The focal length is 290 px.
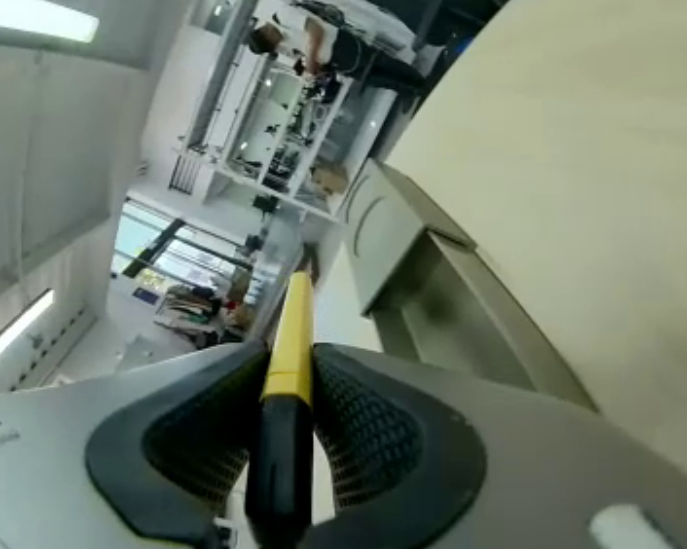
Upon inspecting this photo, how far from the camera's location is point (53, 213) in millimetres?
2086

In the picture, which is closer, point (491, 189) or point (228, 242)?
point (491, 189)

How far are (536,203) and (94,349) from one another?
16.361 ft

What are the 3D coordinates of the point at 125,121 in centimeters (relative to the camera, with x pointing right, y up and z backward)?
(-249.8, 166.4, -244.0)

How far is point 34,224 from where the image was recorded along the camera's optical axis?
184.6 cm

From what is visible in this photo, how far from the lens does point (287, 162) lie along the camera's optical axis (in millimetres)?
2870

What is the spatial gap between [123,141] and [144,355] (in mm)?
2806

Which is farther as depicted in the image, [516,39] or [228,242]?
[228,242]

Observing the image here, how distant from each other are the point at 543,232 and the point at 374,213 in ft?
0.664

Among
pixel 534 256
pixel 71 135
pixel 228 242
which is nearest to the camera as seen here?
pixel 534 256

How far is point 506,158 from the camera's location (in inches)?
10.84

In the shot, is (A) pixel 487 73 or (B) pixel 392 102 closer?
(A) pixel 487 73

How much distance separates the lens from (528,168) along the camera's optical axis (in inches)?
9.80

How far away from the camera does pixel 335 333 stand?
1.780 ft

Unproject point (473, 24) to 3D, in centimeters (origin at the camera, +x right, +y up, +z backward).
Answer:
(46.4, 76.0, -70.0)

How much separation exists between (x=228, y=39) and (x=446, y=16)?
245.4cm

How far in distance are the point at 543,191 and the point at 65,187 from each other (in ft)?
11.946

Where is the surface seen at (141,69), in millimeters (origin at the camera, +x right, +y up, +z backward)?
(-2177, 2158, -2148)

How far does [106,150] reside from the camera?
2.542 m

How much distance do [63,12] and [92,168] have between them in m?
2.169

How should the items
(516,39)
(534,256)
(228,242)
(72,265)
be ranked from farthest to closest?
(228,242) > (72,265) > (516,39) > (534,256)

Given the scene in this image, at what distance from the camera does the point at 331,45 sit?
5.754 feet

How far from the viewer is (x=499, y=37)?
0.314 m
